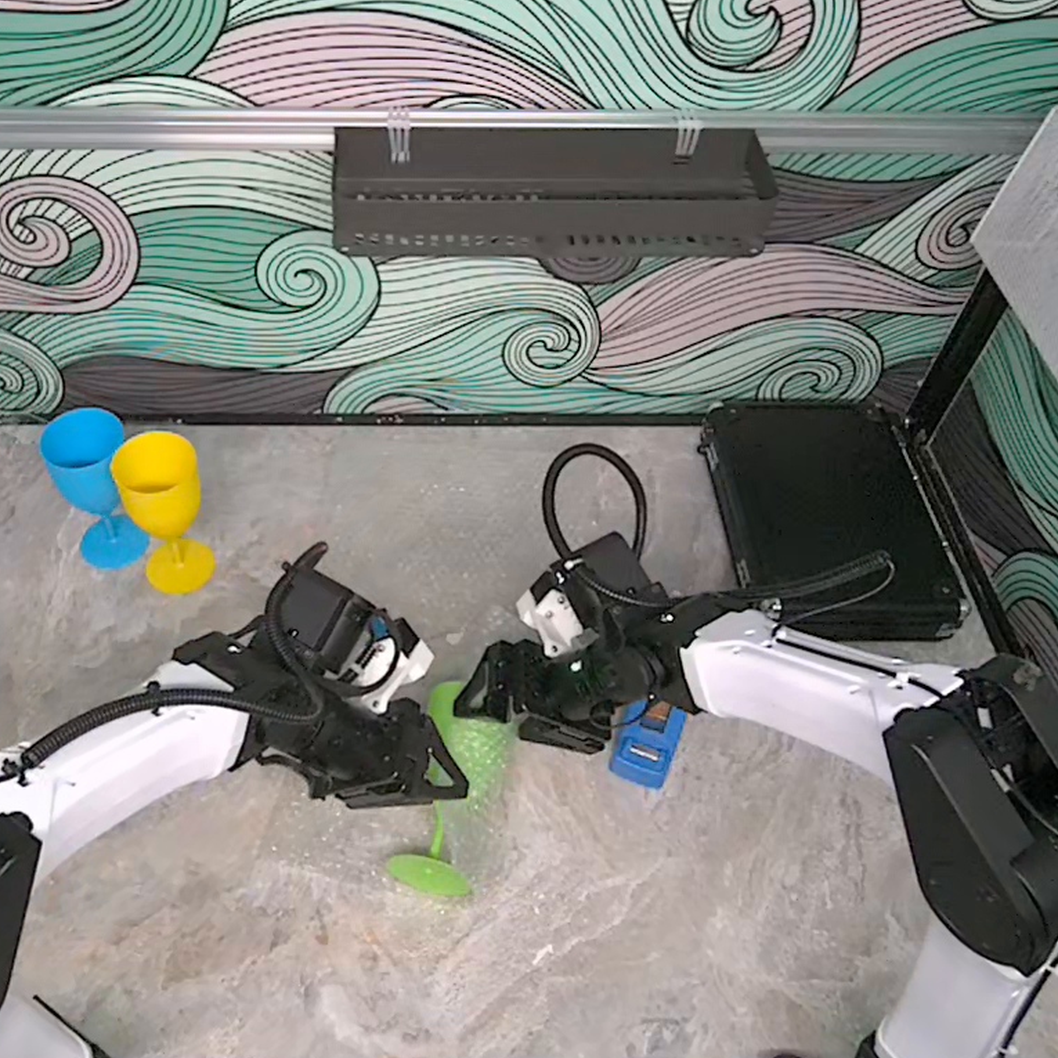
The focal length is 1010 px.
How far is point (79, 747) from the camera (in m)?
0.526
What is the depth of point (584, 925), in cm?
85.5
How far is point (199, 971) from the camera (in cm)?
82.9
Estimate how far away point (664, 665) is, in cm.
68.9
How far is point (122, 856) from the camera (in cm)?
89.4
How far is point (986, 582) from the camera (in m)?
1.145
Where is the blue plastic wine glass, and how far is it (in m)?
(85, 444), 1.017 m
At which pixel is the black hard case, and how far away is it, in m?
(867, 552), 0.634 m
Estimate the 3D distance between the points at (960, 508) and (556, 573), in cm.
70.4
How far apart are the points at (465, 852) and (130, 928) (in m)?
0.292
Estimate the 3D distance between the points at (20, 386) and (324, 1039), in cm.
83.5
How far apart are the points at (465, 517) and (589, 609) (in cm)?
37.6
